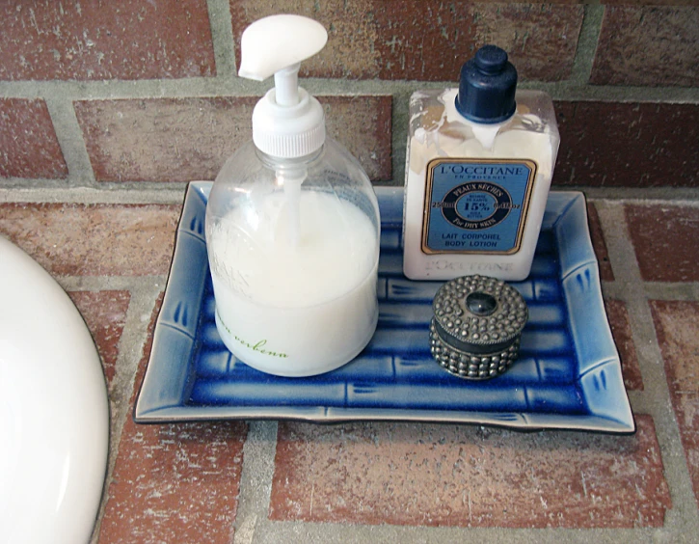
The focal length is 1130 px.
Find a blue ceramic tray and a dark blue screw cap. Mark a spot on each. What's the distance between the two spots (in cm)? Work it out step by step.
Blue ceramic tray: at (400, 347), depth ≈ 59.6 cm
Dark blue screw cap: at (487, 87), depth ≈ 55.0 cm
Difference across the image ≈ 13.6 cm
Depth difference = 59.6 - 55.0 = 4.6 cm
Distance = √(difference across the image² + depth difference²) = √(13.6² + 4.6²) = 14.4 cm
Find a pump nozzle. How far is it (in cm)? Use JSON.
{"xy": [286, 99], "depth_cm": 52.0}
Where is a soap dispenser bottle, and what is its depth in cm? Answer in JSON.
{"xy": [292, 223], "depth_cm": 57.0}
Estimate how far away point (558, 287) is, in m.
0.626
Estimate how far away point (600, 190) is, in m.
0.686
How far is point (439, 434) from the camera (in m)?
0.564
